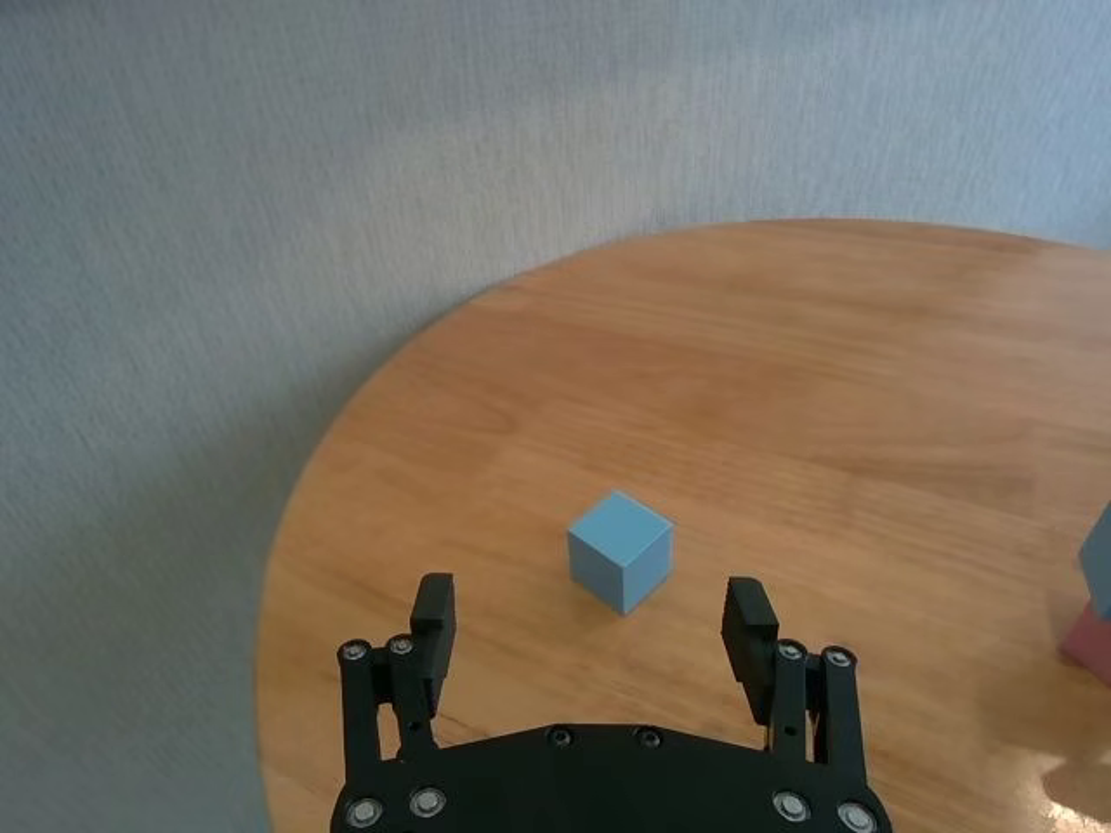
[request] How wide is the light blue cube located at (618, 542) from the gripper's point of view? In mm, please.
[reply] 44 millimeters
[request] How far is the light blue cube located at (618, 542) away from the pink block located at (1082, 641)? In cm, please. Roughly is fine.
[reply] 17 centimeters
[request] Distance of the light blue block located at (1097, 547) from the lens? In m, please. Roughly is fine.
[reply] 0.23 meters
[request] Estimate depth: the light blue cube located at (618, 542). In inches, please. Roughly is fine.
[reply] 10 inches
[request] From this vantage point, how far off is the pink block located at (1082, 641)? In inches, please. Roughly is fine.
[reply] 9 inches
